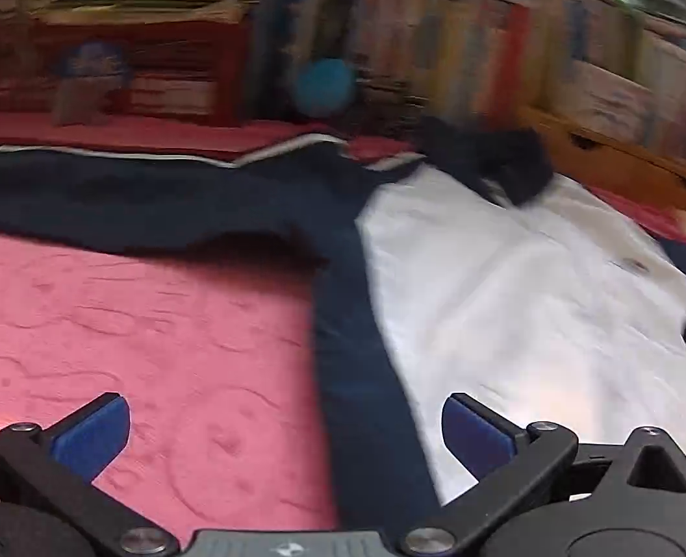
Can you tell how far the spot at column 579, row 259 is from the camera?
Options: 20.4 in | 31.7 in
20.4 in

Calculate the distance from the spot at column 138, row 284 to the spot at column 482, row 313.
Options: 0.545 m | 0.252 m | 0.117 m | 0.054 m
0.252 m

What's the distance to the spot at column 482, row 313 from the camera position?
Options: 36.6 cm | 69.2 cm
36.6 cm

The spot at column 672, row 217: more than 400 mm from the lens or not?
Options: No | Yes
Yes

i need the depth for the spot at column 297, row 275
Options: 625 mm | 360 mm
360 mm

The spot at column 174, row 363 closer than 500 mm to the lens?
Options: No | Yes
Yes

